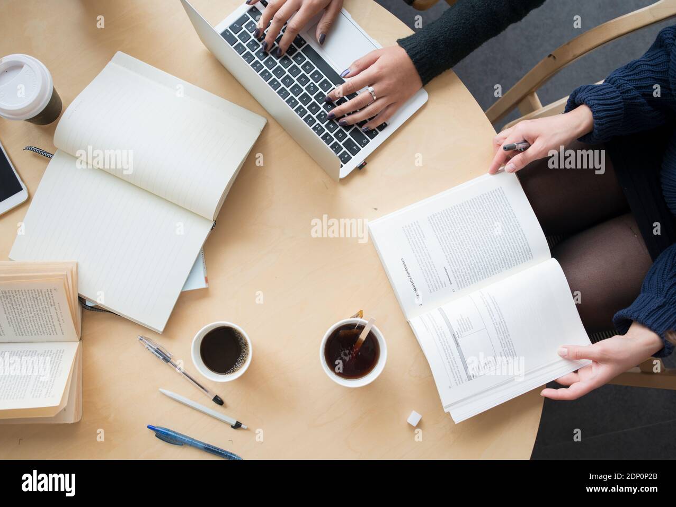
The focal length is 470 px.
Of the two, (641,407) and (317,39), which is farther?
(641,407)

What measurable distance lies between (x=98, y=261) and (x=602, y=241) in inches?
40.0

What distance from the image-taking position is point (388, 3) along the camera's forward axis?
1710mm

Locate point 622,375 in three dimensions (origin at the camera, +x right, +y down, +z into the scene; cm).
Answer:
(68, 29, 112)

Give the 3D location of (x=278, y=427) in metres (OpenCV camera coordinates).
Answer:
(-0.11, 0.32, 0.86)

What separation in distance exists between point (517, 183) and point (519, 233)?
98mm

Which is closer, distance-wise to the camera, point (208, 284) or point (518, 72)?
point (208, 284)

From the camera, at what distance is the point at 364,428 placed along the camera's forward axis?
0.86 metres

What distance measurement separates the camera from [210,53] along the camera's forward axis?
0.93 meters

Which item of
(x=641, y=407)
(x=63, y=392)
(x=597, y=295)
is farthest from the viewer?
(x=641, y=407)

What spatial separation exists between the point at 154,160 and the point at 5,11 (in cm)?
44

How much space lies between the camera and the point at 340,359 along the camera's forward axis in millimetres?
852

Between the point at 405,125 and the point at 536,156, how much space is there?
0.85 ft

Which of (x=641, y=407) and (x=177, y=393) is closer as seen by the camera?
(x=177, y=393)

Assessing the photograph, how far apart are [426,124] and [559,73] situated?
1.13 metres

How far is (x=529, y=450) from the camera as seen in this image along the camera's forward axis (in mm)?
864

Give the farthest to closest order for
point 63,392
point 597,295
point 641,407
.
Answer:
1. point 641,407
2. point 597,295
3. point 63,392

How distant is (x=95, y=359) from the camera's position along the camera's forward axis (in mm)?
866

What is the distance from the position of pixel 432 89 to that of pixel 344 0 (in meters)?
0.25

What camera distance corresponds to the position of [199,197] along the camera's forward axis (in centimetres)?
84

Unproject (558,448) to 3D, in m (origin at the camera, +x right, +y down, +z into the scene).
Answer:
(0.75, 0.67, 1.61)

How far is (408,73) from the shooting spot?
2.92ft

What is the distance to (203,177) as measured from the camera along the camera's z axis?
33.2 inches
